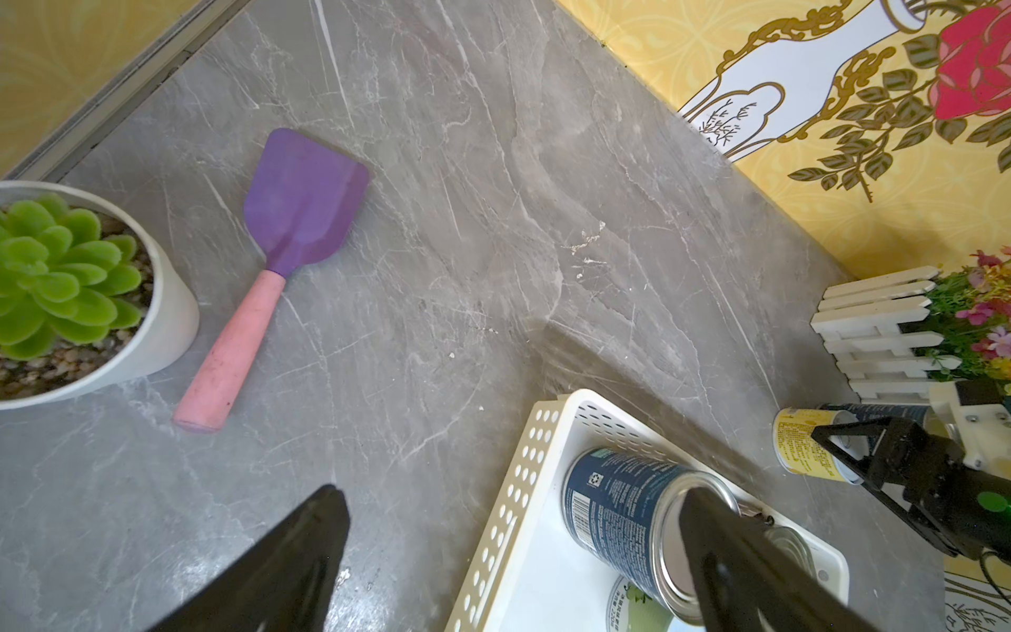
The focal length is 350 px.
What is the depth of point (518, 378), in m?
0.327
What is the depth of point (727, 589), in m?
0.078
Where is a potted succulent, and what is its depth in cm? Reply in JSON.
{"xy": [100, 317], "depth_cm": 14.5}
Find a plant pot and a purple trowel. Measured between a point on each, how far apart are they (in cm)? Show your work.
Plant pot: pixel (166, 332), depth ~ 18.6 cm
Purple trowel: pixel (307, 189), depth ~ 27.3 cm
Difference in the image plane ~ 10.0 cm
Depth difference = 27.3 - 18.6 = 8.7 cm
Total distance = sqrt(difference in the image plane**2 + depth difference**2) = sqrt(10.0**2 + 8.7**2) = 13.3 cm
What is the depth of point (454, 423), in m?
0.297
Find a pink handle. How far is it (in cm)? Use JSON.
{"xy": [201, 411], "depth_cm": 20.7}
